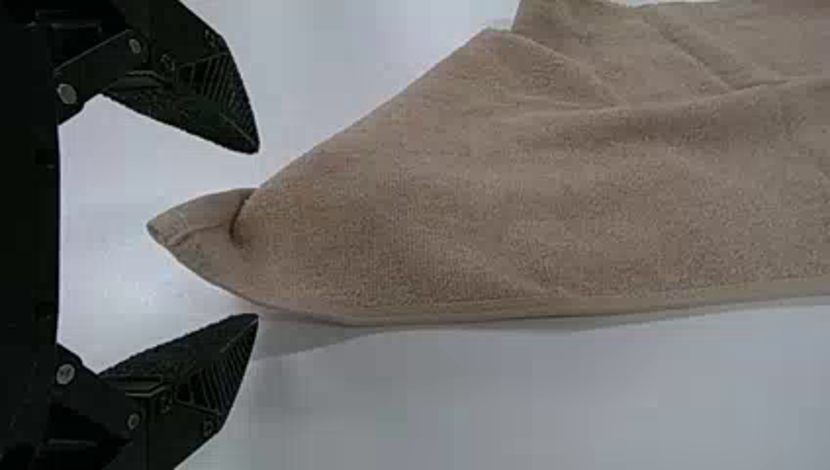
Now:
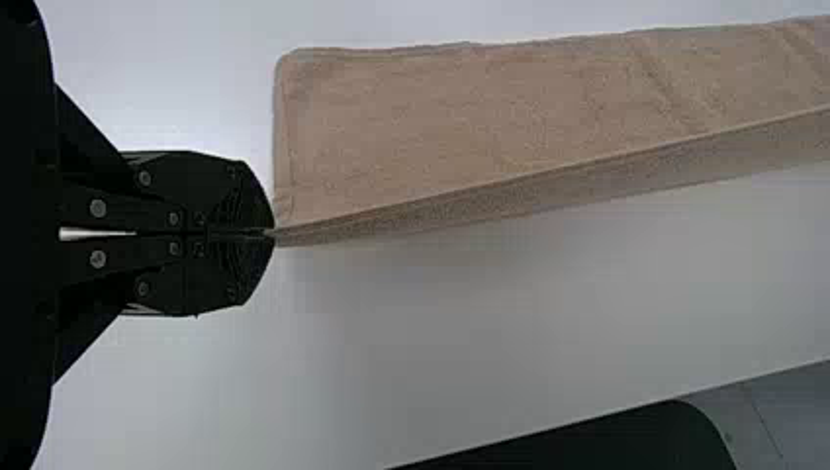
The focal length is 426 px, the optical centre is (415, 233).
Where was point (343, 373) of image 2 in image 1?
out of view
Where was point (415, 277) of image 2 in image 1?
[426, 365]
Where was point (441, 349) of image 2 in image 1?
out of view
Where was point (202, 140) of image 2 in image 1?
[130, 187]
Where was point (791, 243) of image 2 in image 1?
out of view
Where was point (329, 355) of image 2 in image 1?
out of view
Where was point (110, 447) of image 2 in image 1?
out of view
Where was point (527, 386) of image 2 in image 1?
out of view
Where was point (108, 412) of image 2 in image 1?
out of view
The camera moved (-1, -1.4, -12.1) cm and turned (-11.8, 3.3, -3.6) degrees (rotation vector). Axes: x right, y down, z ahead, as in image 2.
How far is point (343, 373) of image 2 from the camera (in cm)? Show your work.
In image 1: out of view, so can't triangulate
Depth ≈ 29.2 cm
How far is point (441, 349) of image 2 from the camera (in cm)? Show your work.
In image 1: out of view, so can't triangulate
Depth ≈ 30.5 cm
